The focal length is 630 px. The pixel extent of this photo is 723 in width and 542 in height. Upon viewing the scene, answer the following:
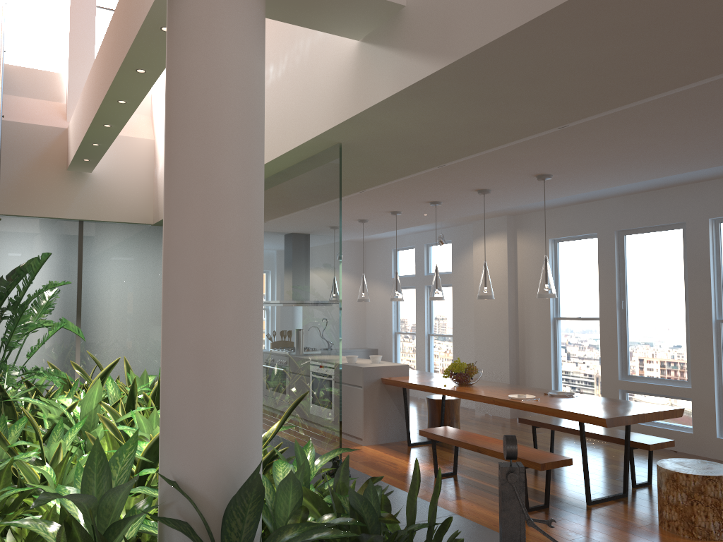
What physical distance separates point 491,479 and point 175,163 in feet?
14.1

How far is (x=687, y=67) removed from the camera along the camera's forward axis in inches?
83.6

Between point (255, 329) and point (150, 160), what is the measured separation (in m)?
4.53

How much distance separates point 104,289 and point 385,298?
6083 mm

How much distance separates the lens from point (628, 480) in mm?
4844

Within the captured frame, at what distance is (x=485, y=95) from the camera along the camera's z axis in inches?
94.5

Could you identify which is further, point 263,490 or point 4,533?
point 4,533

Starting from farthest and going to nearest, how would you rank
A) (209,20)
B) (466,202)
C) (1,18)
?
(466,202), (1,18), (209,20)

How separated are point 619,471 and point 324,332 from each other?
3793 mm

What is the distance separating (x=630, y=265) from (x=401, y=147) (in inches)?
188

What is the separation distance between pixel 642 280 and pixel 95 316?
564 centimetres

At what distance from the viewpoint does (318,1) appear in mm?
2287

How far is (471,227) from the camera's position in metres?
9.22

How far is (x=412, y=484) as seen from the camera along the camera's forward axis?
7.71 feet

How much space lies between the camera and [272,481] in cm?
294

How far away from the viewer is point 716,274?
6.15 metres

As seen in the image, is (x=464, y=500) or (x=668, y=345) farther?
(x=668, y=345)

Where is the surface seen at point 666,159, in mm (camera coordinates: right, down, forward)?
(2199, -806, 4510)

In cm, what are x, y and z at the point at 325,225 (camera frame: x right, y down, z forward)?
(-18, -23, 318)

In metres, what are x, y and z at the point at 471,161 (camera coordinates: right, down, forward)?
(0.80, -0.80, 4.56)

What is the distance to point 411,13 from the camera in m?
2.30

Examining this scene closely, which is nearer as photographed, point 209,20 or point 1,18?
point 209,20

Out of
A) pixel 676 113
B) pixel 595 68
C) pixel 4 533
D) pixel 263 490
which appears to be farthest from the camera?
pixel 676 113
